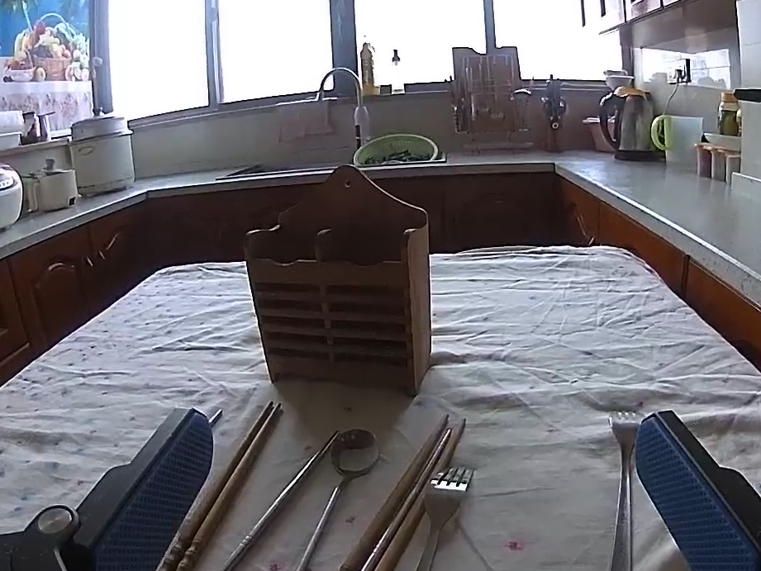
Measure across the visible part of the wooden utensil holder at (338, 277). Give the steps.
Actual size ≈ 18.7 cm
Opposite edges: (335, 171), (340, 381)
Apparent size = √((340 − 335)² + (381 − 171)²) = 210 px
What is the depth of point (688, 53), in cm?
155.2
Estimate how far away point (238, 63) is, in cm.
223.2
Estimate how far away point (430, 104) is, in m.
2.037
